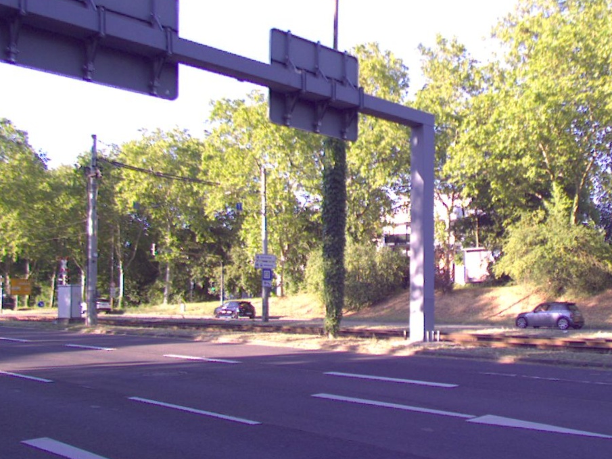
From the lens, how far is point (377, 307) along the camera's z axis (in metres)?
51.9

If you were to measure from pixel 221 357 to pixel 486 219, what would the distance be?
163 feet

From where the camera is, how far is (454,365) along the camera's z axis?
11683 mm

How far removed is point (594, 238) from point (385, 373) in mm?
33785

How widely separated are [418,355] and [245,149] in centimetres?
5064

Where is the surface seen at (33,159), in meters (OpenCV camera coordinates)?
(-27.66, -6.86, 76.34)

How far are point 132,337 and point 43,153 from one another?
64.8m

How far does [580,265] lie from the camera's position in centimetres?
3933

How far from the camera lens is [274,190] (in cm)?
6389

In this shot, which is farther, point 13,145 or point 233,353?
point 13,145

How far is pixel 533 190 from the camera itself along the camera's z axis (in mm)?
52918

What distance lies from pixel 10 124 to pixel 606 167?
2372 inches

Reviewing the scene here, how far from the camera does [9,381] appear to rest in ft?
36.6

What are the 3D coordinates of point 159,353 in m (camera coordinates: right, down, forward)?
(-3.29, 2.79, 16.18)

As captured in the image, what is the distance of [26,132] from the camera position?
3029 inches

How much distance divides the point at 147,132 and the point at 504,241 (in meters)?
45.9

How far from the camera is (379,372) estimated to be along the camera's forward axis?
1107 centimetres

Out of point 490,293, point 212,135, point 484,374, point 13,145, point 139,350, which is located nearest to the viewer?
point 484,374

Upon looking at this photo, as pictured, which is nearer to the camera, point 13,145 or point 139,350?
point 139,350

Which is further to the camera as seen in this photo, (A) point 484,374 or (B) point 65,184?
(B) point 65,184

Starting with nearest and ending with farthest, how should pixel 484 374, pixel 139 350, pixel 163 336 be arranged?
pixel 484 374
pixel 139 350
pixel 163 336

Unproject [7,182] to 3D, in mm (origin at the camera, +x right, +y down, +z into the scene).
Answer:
(-30055, -4442, 76058)

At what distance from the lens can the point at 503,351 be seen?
44.3 feet
